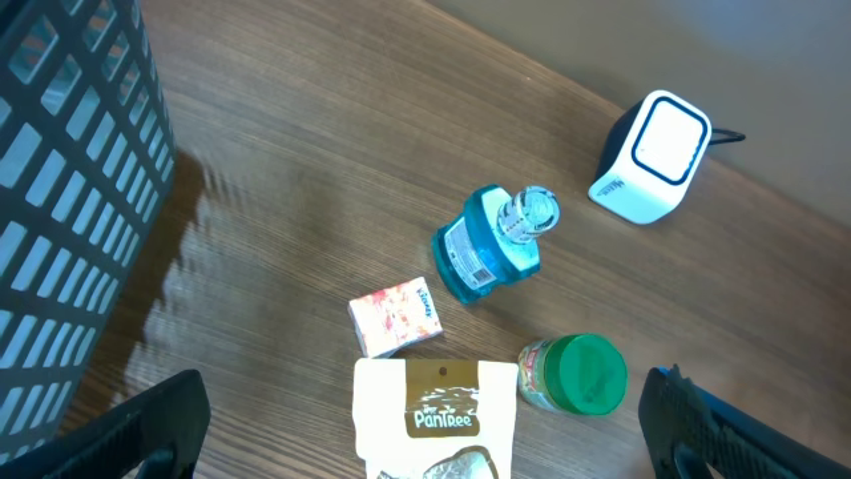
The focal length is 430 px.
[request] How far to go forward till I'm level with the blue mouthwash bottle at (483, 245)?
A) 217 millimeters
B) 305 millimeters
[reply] A
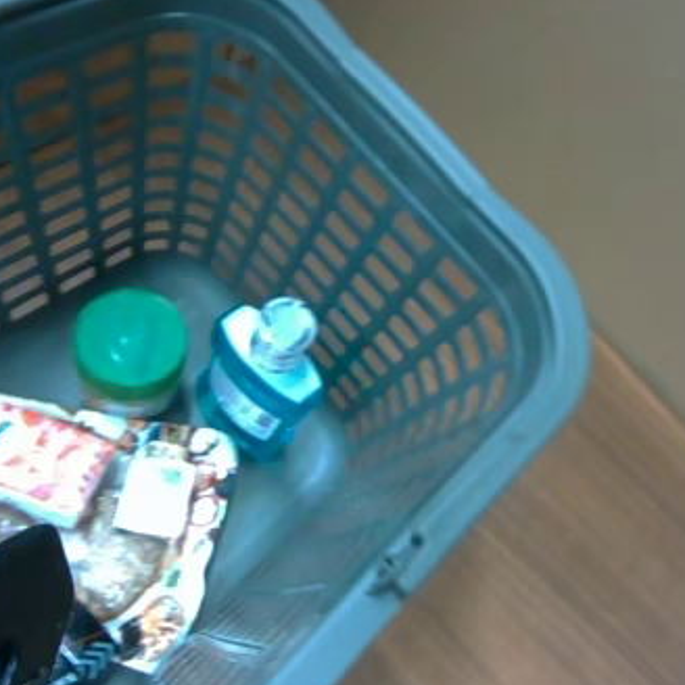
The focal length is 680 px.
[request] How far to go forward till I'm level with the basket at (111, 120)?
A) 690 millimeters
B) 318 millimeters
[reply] B
